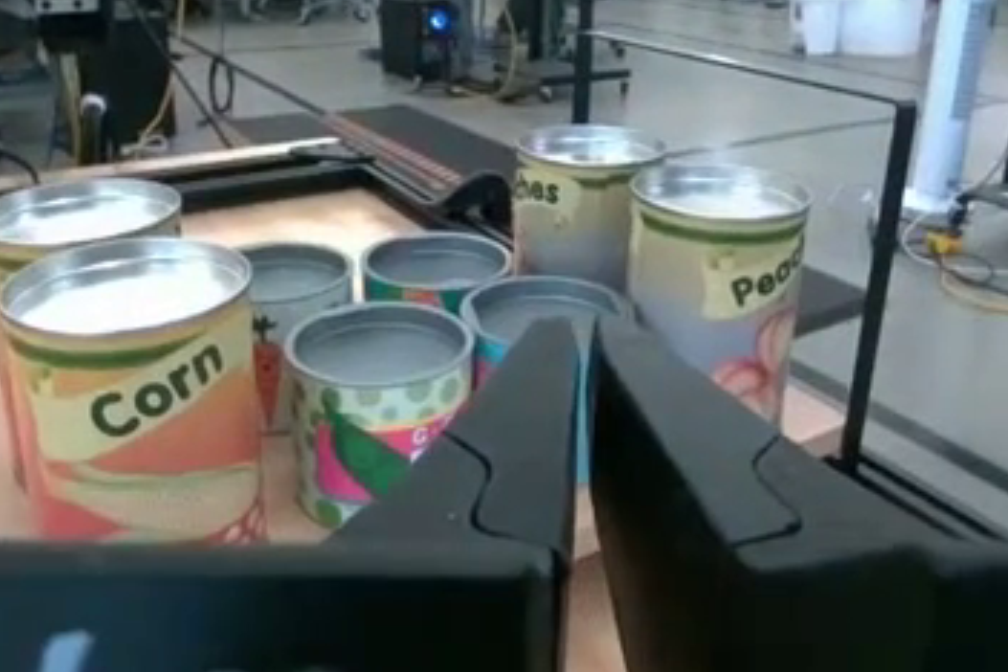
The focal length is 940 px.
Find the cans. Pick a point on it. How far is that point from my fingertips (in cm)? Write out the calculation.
Where the fingertips would meet: pixel (586, 359), depth ≈ 10.9 cm
Cans: pixel (136, 397), depth ≈ 24.4 cm
Forward = object depth - fingertip depth = 24.4 - 10.9 = 13.5 cm
Right of the fingertips ≈ -10.5 cm
Down from the fingertips ≈ 3.3 cm
Distance = sqrt(forward^2 + right^2 + down^2) = sqrt(13.5^2 + (-10.5)^2 + 3.3^2) = 17.4 cm
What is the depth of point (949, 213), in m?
3.264
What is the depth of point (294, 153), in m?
0.866
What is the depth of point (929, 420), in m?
2.134
